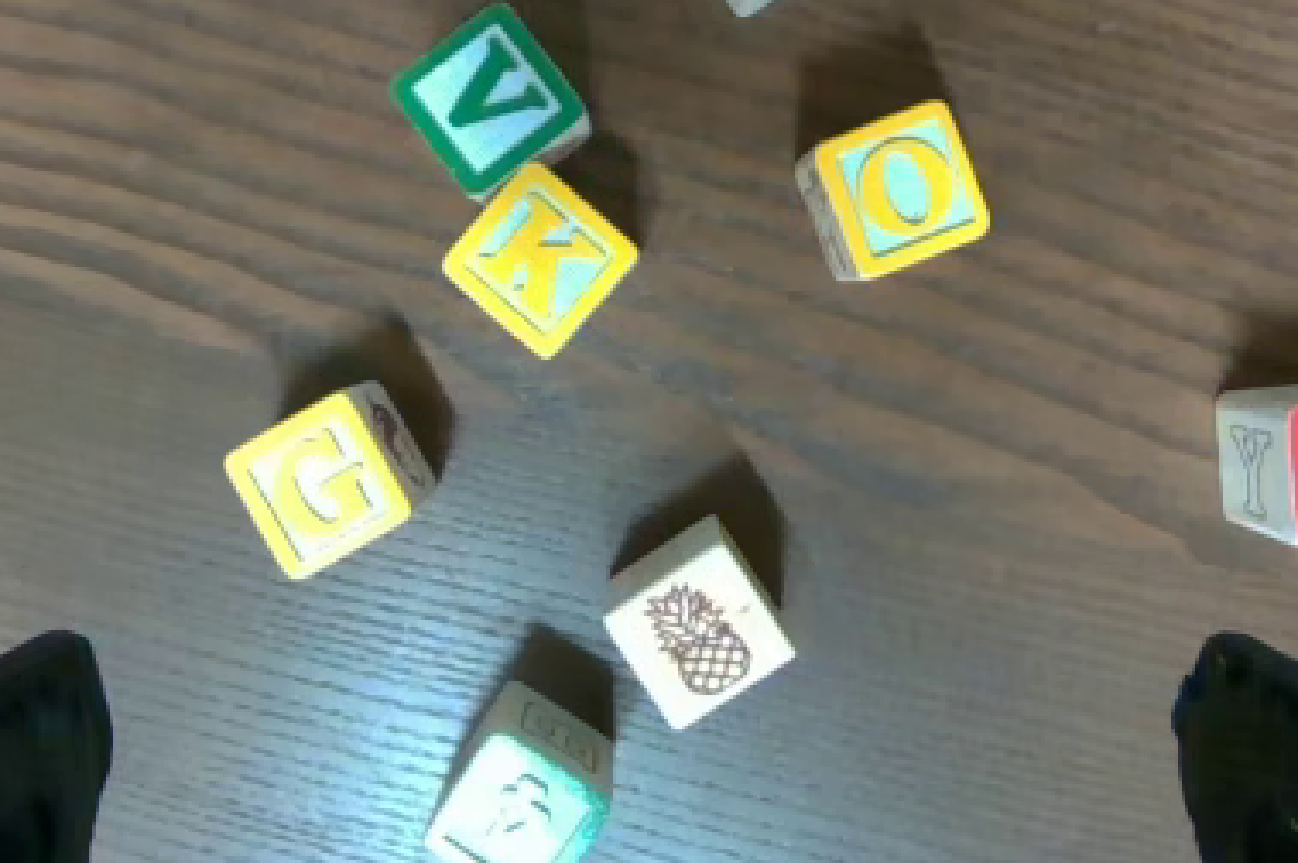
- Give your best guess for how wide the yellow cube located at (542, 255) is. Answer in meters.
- Somewhere near 0.029 m.
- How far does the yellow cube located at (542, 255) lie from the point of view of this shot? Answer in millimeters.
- Approximately 228 mm.
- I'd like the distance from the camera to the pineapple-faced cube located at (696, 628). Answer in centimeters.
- 22.9 cm from the camera.
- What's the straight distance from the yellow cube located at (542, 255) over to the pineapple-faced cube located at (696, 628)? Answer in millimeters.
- It comes to 83 mm.
